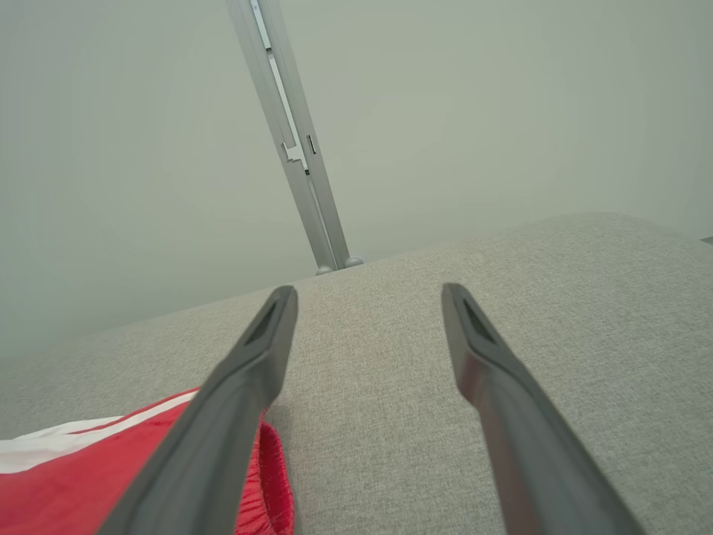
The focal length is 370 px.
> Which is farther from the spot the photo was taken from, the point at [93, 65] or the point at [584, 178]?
Of the point at [93, 65] and the point at [584, 178], the one with the larger depth is the point at [584, 178].
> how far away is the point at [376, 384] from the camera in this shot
The depth of the point at [376, 384] is 27.1 centimetres.
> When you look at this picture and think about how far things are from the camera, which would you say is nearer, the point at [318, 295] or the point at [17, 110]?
Weighing the point at [318, 295] against the point at [17, 110] for camera distance, the nearer is the point at [318, 295].
